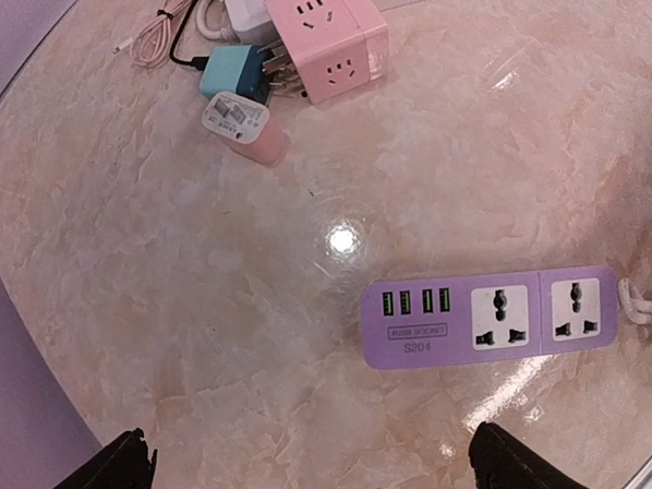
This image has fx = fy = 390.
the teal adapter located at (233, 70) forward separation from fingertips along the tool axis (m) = 0.207
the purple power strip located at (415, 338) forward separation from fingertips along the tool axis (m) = 0.100
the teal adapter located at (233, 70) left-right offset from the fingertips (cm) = 4.8 to the left
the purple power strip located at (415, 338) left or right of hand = right
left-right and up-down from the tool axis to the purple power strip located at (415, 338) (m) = 0.060 to the right; 0.039 down
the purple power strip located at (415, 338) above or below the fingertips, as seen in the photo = above
